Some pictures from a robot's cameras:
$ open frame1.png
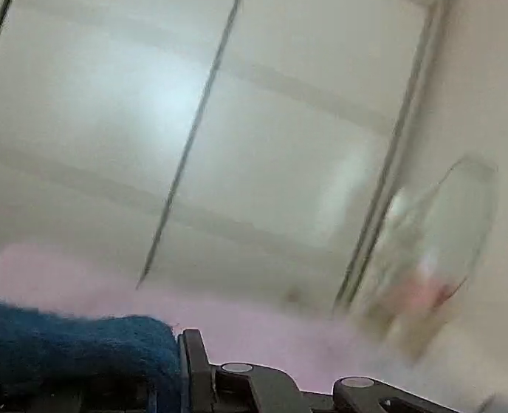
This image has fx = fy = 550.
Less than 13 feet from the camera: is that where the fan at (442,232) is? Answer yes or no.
Yes

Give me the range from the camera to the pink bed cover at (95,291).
2.9 feet

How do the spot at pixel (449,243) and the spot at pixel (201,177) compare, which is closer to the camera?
The spot at pixel (449,243)

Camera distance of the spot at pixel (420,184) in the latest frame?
7.0 feet

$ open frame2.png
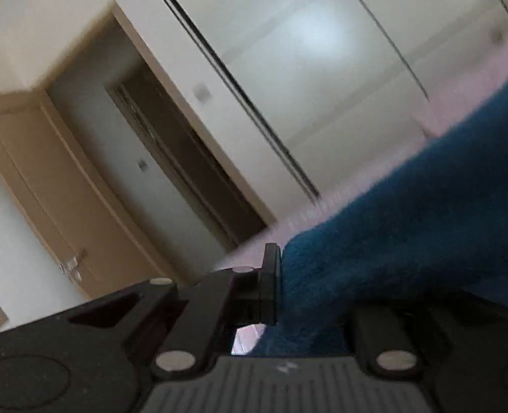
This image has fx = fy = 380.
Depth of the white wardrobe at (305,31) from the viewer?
6.5 feet

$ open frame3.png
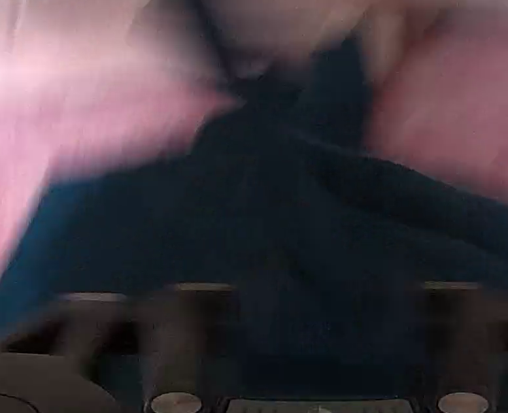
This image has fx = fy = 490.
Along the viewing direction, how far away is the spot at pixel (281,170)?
1.4 feet

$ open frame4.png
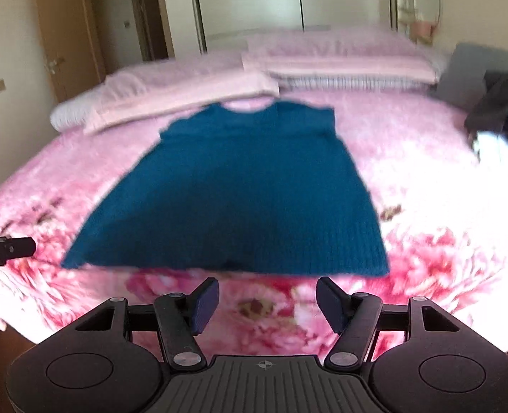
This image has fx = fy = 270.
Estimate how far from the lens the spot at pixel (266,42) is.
3.0 feet

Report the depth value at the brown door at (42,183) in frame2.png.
6.1 feet

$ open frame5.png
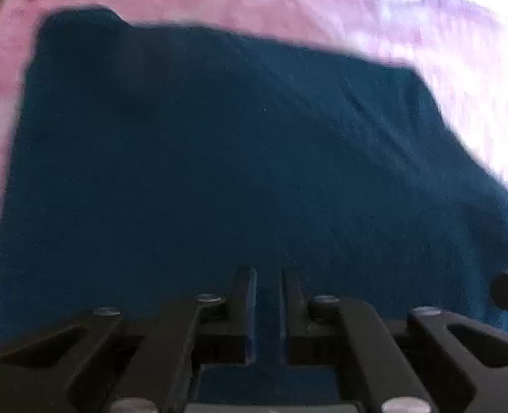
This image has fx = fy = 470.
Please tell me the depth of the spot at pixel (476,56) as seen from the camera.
1.4 feet

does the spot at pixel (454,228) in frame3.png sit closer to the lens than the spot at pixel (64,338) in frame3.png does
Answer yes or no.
No

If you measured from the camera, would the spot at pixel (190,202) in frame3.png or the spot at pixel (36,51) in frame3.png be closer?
The spot at pixel (190,202) in frame3.png

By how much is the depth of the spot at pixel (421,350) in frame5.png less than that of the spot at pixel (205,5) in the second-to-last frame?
5.8 feet

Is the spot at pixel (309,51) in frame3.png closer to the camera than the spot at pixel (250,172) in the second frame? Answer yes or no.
Yes

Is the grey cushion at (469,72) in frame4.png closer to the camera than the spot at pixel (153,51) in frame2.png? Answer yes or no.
Yes

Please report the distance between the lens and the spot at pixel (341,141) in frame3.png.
1.4 feet

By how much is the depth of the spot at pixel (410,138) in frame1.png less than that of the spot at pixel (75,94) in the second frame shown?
1.7 feet

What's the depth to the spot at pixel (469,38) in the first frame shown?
6.8 feet

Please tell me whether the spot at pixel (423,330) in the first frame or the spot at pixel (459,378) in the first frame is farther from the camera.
The spot at pixel (423,330) in the first frame

